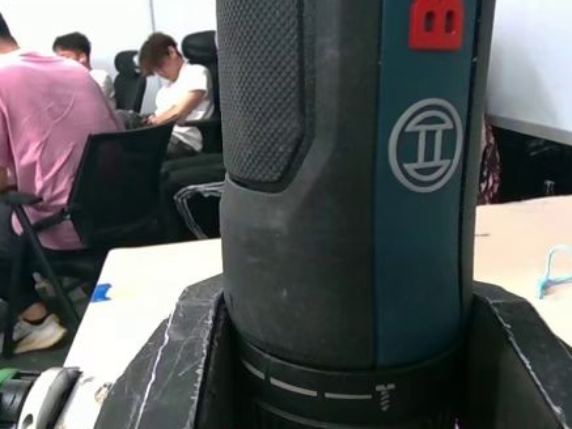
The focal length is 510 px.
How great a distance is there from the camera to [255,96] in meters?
0.063

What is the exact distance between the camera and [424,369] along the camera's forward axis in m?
0.070

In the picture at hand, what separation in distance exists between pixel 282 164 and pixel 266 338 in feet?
0.078

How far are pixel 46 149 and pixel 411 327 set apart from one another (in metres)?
1.543

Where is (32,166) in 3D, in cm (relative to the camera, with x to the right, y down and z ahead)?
(-69.8, -13.1, 144.1)

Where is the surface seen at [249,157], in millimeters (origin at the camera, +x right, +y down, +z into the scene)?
(-5, -7, 65)

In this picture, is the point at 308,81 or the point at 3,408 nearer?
the point at 308,81

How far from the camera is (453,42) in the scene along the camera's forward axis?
6.0 cm

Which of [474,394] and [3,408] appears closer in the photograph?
[474,394]

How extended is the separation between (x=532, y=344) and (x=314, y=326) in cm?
2.8

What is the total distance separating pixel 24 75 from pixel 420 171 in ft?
5.177

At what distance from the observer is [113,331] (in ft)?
1.608

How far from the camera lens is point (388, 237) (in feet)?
0.205

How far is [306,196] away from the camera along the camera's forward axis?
0.062 metres

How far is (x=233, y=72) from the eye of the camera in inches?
2.58

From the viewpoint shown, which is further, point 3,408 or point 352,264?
point 3,408

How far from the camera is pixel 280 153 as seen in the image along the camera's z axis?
0.062 m

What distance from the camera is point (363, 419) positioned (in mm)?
69

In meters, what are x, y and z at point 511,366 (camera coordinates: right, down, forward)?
(0.029, 0.019, 0.064)

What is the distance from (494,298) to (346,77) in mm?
40
